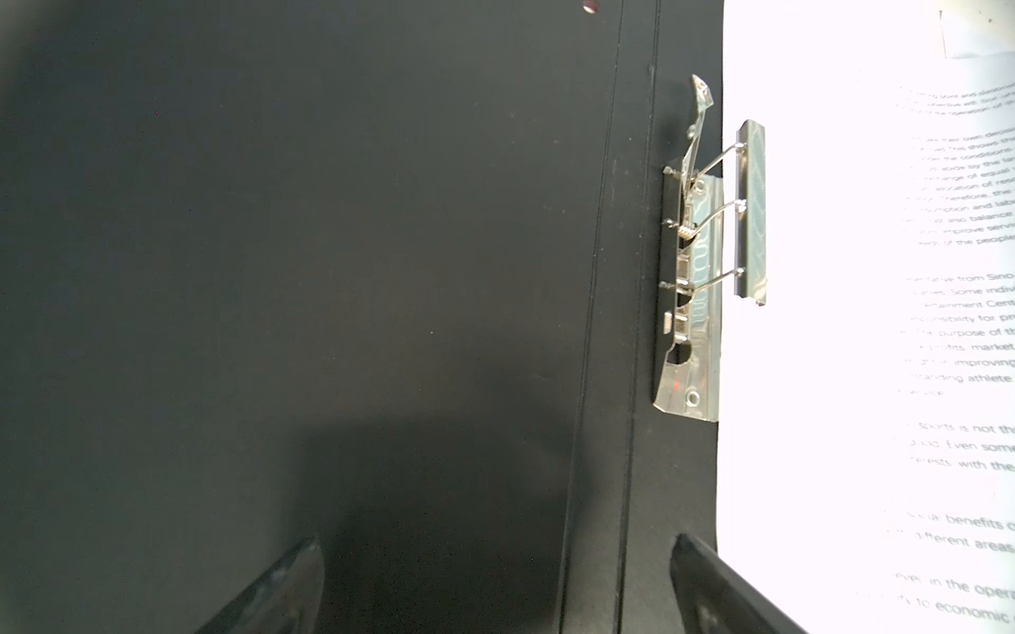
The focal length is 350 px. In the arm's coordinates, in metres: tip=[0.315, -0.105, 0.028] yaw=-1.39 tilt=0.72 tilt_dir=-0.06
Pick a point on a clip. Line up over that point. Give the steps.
Clip: pixel (689, 322)
Where the gripper would land: (478, 532)
Error right in the picture ≈ 0.082 m
Error up in the picture ≈ 0.067 m
Picture right, in the arm's axes = (cos(yaw), sin(yaw)) = (cos(-1.39), sin(-1.39)) = (0.180, -0.984)
Picture up, in the arm's axes = (-sin(yaw), cos(yaw)) = (0.984, 0.180)
Move = error right × picture right + error up × picture up = 0.082 × (0.180, -0.984) + 0.067 × (0.984, 0.180) = (0.081, -0.069) m
Goal = tip + move = (0.315, -0.105) + (0.081, -0.069) = (0.396, -0.174) m
Length of the move = √(0.081² + (-0.069)²) = 0.106 m
Lined up to begin with (within 0.02 m)? 0.106 ≥ 0.02, so no
